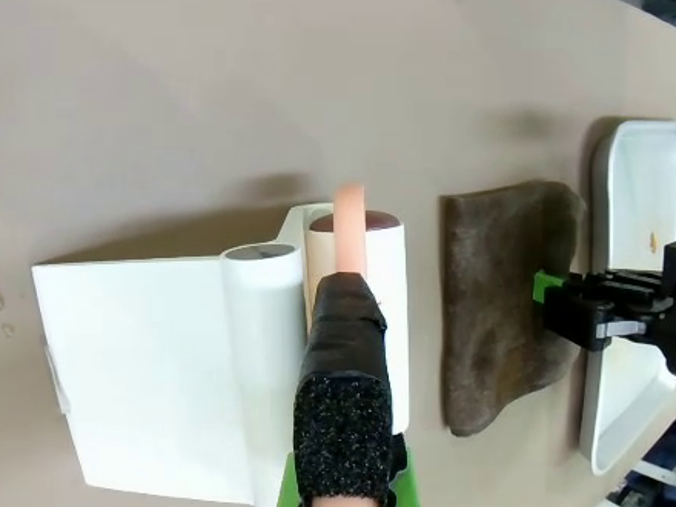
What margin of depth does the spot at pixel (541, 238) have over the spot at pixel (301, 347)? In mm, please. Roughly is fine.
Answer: 222
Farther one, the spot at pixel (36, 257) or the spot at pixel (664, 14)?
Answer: spot at pixel (664, 14)
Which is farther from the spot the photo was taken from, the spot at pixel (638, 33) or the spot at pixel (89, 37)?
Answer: spot at pixel (638, 33)
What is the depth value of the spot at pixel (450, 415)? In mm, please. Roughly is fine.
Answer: 364
